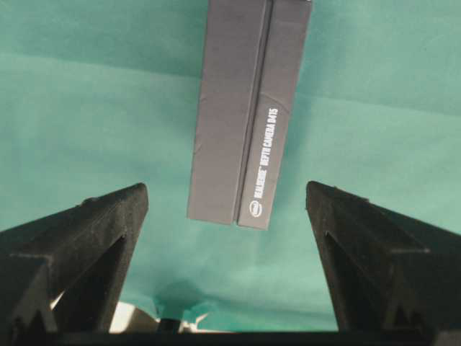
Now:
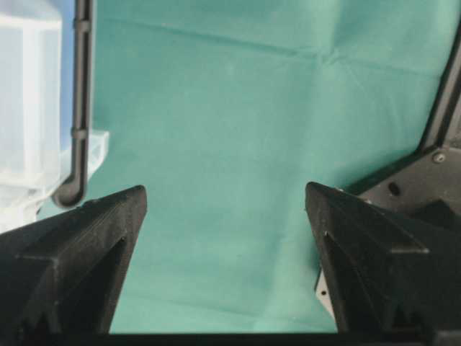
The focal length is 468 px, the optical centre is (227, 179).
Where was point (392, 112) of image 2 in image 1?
out of view
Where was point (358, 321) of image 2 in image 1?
on the gripper
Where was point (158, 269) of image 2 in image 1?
out of view
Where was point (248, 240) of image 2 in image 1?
out of view
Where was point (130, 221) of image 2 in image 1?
on the gripper
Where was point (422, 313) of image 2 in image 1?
on the gripper
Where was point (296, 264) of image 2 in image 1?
out of view
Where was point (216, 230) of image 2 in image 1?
out of view
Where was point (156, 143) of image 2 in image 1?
out of view
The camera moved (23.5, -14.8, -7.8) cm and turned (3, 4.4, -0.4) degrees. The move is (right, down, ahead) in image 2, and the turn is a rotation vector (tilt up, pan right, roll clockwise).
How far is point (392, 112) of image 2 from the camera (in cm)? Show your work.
Match in image 1: out of view, so can't triangulate
Depth ≈ 36.1 cm
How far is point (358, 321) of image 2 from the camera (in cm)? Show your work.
Match in image 1: it moves with the camera, so can't triangulate
Depth ≈ 11.9 cm
